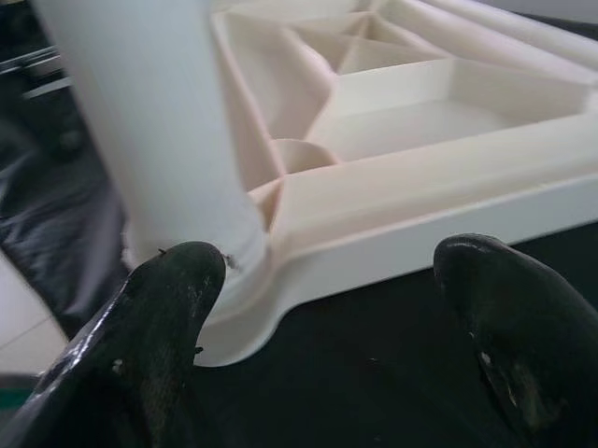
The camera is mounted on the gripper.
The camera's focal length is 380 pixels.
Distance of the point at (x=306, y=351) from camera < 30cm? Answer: Yep
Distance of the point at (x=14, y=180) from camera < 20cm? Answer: Nope
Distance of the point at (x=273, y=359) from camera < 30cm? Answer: Yep
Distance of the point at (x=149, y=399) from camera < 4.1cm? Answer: Nope
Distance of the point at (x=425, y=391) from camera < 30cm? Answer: Yep
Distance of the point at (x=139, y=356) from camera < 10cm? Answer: Yep
